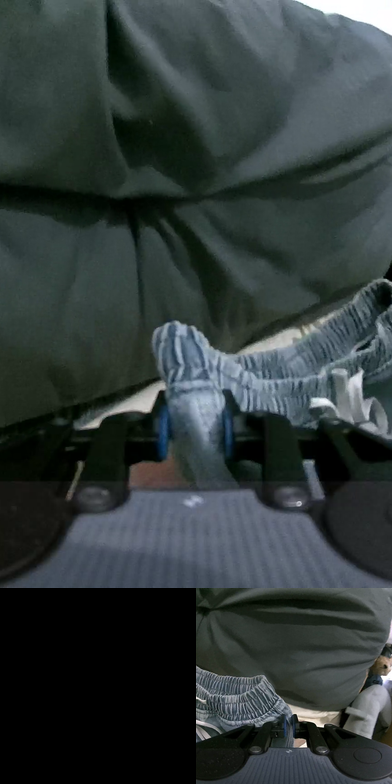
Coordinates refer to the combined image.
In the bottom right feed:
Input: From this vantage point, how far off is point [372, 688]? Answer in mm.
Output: 229 millimeters
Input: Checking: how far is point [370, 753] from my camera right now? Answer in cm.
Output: 4 centimeters
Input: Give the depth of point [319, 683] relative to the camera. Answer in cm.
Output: 21 centimeters
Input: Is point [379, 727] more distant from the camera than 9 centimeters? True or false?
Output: True
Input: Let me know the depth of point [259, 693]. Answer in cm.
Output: 12 centimeters
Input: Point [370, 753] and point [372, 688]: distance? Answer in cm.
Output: 24 centimeters
